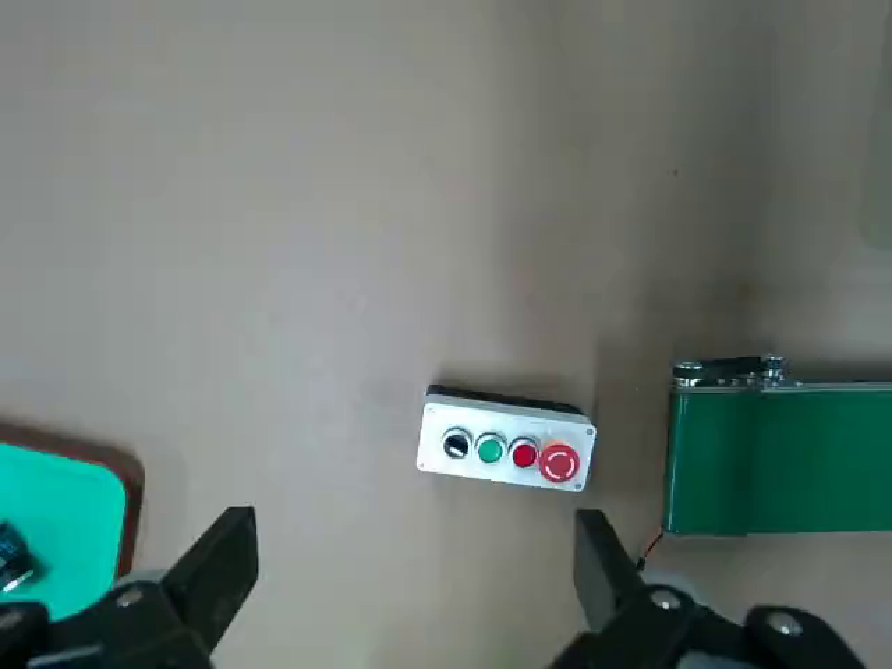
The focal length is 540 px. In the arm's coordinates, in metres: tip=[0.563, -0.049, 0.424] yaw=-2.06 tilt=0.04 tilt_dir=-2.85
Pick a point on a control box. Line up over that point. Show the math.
Control box: at (505, 443)
Where the gripper would land: (436, 328)
Offset right in the picture ≈ 0.068 m
Offset up in the picture ≈ -0.106 m
Picture right, in the arm's axes = (cos(yaw), sin(yaw)) = (cos(-2.06), sin(-2.06)) = (-0.470, -0.883)
Picture up, in the arm's axes = (-sin(yaw), cos(yaw)) = (0.883, -0.470)
Move = offset right × picture right + offset up × picture up = 0.068 × (-0.470, -0.883) + (-0.106) × (0.883, -0.470) = (-0.126, -0.010) m
New position = tip + move = (0.563, -0.049) + (-0.126, -0.010) = (0.437, -0.059) m
Distance to move = √((-0.126)² + (-0.010)²) = 0.126 m
Lined up before moving (within 0.02 m)? 0.126 ≥ 0.02, so no
